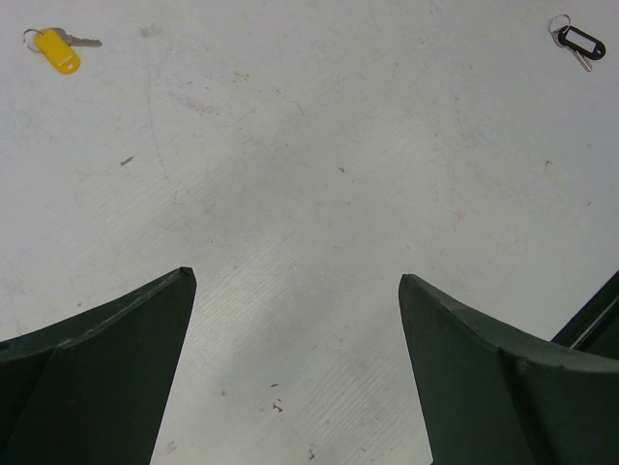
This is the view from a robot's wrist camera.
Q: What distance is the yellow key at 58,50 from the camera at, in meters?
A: around 0.339 m
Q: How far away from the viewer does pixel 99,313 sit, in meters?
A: around 0.098 m
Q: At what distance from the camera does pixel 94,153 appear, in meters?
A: around 0.323 m
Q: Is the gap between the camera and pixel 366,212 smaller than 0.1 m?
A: no
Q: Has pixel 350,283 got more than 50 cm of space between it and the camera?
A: no
